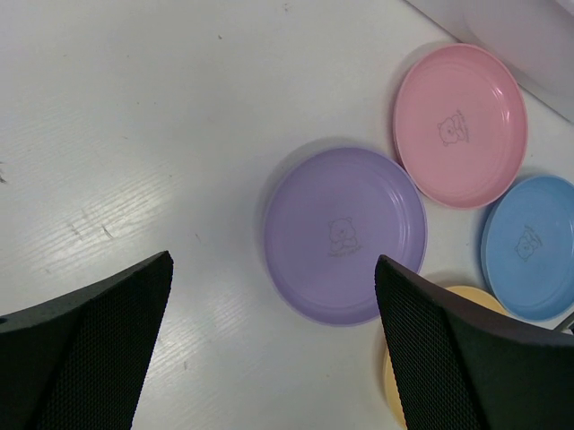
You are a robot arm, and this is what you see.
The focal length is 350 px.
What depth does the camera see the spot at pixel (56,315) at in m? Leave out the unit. 0.081
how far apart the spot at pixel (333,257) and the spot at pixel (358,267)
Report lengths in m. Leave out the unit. 0.035
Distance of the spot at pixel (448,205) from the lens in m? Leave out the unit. 0.421
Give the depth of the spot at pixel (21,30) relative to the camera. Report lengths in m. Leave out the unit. 0.307
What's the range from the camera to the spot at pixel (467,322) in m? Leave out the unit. 0.078
